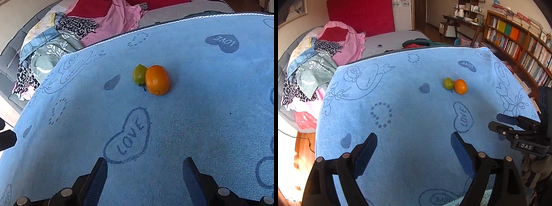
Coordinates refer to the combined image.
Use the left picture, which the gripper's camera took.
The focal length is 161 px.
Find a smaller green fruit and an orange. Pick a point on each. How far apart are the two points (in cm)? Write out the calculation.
Smaller green fruit: pixel (139, 74), depth: about 22.8 cm
Orange: pixel (157, 79), depth: about 20.0 cm
Difference across the image: about 2.8 cm
Depth difference = 22.8 - 20.0 = 2.8 cm
Straight-line distance = sqrt(difference across the image^2 + depth difference^2) = sqrt(2.8^2 + 2.8^2) = 4.0 cm
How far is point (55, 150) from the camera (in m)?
0.23
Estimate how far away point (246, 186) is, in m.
0.11
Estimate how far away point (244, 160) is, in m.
0.13
